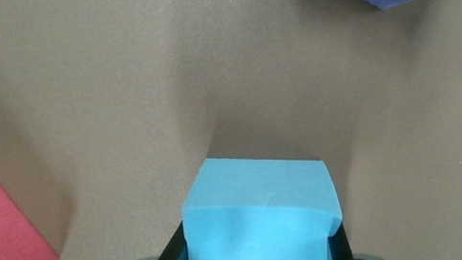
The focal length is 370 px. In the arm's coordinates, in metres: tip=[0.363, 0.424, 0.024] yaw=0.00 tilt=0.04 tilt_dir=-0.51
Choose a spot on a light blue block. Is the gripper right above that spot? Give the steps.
Light blue block: at (262, 246)
Spot straight below the gripper: (261, 234)
Offset right in the picture ≈ 0.001 m
Offset up in the picture ≈ 0.014 m (measured in the arm's xy plane; from this camera angle, the point appears below the landing spot)
Picture right, in the arm's axes = (cos(yaw), sin(yaw)) = (cos(0.00), sin(0.00)) = (1.000, 0.000)
Picture up, in the arm's axes = (-sin(yaw), cos(yaw)) = (0.000, 1.000)
Move = offset right * picture right + offset up * picture up = 0.001 * (1.000, 0.000) + 0.014 * (0.000, 1.000) = (0.001, 0.014) m
New position = tip + move = (0.363, 0.424) + (0.001, 0.014) = (0.364, 0.438) m
Length of the move = sqrt(0.001^2 + 0.014^2) = 0.014 m
Lined up (within 0.02 m)? 0.014 < 0.02, so yes
